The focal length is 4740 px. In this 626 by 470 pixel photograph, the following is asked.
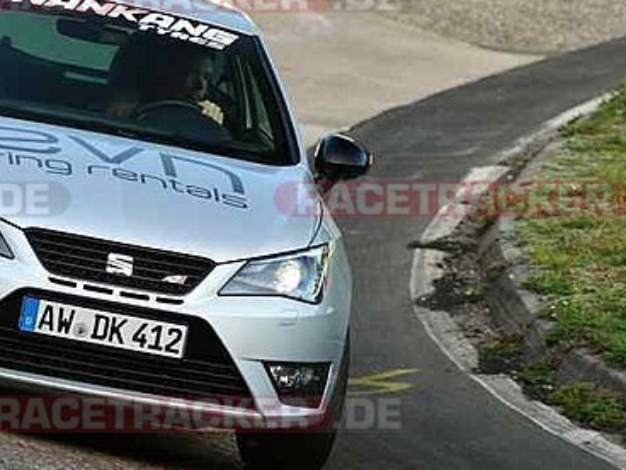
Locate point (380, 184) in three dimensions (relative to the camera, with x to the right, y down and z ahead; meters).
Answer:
(0.47, -0.35, 32.93)

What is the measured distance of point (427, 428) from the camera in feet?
68.7

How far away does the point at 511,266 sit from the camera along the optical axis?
26.8m

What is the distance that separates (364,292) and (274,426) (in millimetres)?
9517

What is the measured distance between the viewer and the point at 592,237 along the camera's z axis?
91.2 ft

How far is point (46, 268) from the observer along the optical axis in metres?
16.5

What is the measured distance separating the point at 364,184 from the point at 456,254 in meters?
4.14

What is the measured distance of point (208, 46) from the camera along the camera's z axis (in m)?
20.0

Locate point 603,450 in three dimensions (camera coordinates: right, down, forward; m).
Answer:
(1.27, 0.94, 20.73)

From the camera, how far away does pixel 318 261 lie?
1773 cm

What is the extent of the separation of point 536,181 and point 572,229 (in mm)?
3142

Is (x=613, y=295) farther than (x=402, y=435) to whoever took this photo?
Yes

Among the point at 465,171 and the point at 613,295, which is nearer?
the point at 613,295

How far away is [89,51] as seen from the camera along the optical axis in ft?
63.8

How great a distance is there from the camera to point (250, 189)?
18.1 metres

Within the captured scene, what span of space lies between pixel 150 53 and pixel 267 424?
271 centimetres

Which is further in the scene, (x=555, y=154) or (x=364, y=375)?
(x=555, y=154)

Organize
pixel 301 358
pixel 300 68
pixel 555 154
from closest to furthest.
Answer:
pixel 301 358
pixel 555 154
pixel 300 68

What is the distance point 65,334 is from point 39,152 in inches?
48.3

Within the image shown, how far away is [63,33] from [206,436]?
1766 mm

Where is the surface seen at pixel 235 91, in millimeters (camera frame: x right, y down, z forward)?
(-323, -600, 19781)

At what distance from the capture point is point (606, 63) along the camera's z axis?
143ft

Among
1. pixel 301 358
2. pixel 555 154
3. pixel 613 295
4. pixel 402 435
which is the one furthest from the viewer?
pixel 555 154
